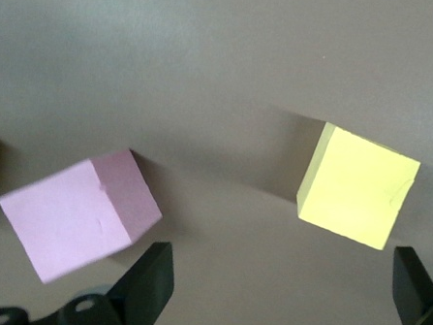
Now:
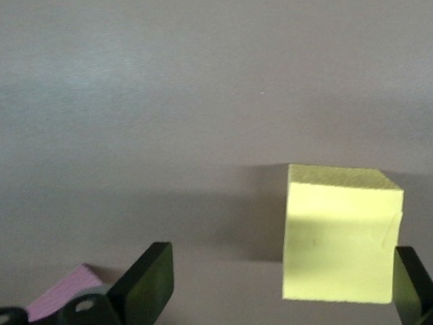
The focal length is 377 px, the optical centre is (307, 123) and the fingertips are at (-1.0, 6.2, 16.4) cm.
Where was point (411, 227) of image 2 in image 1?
[406, 207]
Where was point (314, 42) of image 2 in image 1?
[378, 30]
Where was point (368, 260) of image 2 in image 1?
[375, 209]
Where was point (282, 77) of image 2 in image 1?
[343, 50]
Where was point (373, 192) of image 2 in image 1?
[397, 156]
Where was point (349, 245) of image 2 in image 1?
[364, 192]
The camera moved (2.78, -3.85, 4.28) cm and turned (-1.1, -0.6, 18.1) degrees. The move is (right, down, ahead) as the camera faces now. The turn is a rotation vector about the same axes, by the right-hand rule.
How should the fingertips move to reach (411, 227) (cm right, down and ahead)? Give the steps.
Match in image 1: (406, 207)
Lens distortion: small
Corrected for the turn = (406, 207) rotated by (1.1, 0.6, -18.1) degrees = (430, 164)
Shift in y = 164 - 227 = -63 px
Pixels from centre = 164 - 123 = 41 px
Depth = (focal length × move down - pixels from centre × move ahead) / shift = (377 × (-3.85) - 41 × 4.28) / (-63) = (-1451.45 - 175.48) / (-63) = -1626.93 / (-63) = 25.8 cm
Right of the camera = (x - centre x) × depth / focal length = (411 - 307) × 25.8 / 377 = 7.1 cm
Down from the camera = (y - centre y) × depth / focal length = (227 - 123) × 25.8 / 377 = 7.1 cm
From the fingertips = (right, down, depth) - fingertips = (7.1, 7.1, 25.8) - (-1.0, 6.2, 16.4) = (8.1, 0.9, 9.4) cm
If I closed now, would that point be between the fingertips? no
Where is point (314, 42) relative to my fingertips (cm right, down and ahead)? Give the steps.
Match in image 1: (378, 30)
Lens distortion: small
Corrected for the turn = (378, 30) rotated by (1.1, 0.6, -18.1) degrees = (349, 4)
Shift in y = 4 - 42 = -38 px
Pixels from centre = 4 - 123 = -119 px
Depth = (focal length × move down - pixels from centre × move ahead) / shift = (377 × (-3.85) - (-119) × 4.28) / (-38) = (-1451.45 - (-509.32)) / (-38) = -942.13 / (-38) = 24.8 cm
Right of the camera = (x - centre x) × depth / focal length = (314 - 307) × 24.8 / 377 = 0.5 cm
Down from the camera = (y - centre y) × depth / focal length = (42 - 123) × 24.8 / 377 = -5.3 cm
From the fingertips = (right, down, depth) - fingertips = (0.5, -5.3, 24.8) - (-1.0, 6.2, 16.4) = (1.5, -11.5, 8.4) cm
If I closed now, would that point be between the fingertips? no
